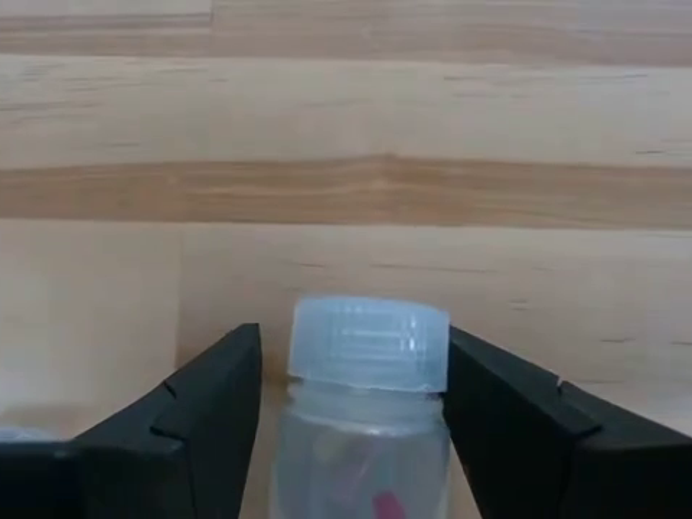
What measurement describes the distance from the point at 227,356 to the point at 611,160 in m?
0.11

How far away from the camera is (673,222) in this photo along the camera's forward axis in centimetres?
13.0

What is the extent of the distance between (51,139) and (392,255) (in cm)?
9.6

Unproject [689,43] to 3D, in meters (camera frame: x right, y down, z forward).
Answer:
(0.097, -0.061, 0.139)

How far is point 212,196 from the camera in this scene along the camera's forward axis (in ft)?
0.39

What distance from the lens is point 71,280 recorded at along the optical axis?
0.11 meters

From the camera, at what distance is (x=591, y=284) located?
4.92 inches

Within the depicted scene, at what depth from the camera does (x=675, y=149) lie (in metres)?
0.13

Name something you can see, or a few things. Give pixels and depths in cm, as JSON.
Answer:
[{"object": "white cap", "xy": [364, 346], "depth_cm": 9.5}]

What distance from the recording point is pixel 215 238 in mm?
117

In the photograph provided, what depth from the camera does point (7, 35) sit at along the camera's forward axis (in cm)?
12.0

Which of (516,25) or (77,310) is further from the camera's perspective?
(516,25)

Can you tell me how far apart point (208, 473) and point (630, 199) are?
12.5 centimetres

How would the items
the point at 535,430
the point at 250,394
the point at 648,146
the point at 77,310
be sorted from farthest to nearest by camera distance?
the point at 648,146 > the point at 77,310 > the point at 250,394 > the point at 535,430

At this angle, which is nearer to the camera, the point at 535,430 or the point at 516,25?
the point at 535,430

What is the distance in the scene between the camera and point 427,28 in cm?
13.2

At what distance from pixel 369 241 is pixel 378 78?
4.6 cm

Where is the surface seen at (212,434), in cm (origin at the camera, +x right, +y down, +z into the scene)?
(-2.0, 2.6, 6.7)
